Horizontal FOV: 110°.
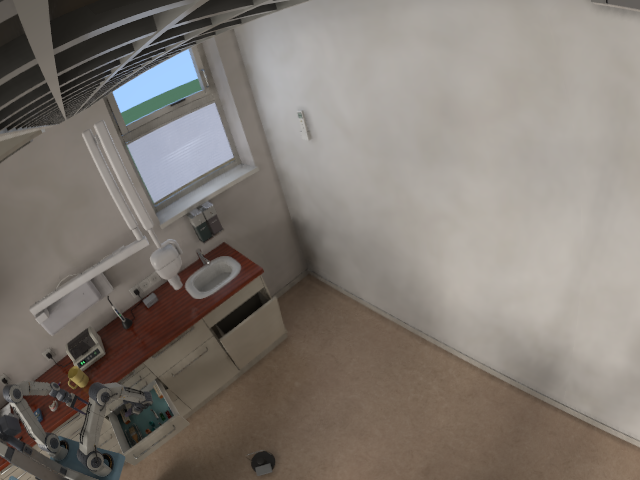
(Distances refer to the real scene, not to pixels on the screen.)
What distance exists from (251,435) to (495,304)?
6.052 ft

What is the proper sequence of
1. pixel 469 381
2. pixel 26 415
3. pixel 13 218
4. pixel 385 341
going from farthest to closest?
1. pixel 385 341
2. pixel 469 381
3. pixel 13 218
4. pixel 26 415

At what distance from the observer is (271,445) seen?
197.5 cm

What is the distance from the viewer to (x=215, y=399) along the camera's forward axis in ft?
7.725

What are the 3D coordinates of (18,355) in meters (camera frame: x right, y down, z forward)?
(-2.125, 0.814, 1.561)

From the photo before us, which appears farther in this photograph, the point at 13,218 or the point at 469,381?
the point at 469,381

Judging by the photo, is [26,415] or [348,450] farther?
[348,450]

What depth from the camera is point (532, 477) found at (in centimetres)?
135.3

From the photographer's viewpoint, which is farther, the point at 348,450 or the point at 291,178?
the point at 291,178

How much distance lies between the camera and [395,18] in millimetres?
1195

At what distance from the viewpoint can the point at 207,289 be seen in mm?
2303

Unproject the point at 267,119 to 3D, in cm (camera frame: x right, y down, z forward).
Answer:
(-39.3, -90.1, 236.1)

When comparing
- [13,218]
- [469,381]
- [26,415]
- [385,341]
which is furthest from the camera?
[385,341]

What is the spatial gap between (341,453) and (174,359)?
1257 millimetres

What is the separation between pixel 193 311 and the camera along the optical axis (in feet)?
6.504

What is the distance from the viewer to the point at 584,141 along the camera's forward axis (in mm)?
909

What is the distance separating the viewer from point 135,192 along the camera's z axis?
64.42 inches

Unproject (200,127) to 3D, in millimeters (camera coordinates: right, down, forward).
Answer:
(-908, -855, 2323)

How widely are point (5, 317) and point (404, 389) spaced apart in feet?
9.218

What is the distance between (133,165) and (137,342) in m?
1.217

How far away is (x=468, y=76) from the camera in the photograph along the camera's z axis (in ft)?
3.718

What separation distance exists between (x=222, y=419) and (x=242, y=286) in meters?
1.086

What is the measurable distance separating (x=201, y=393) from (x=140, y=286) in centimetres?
91.5
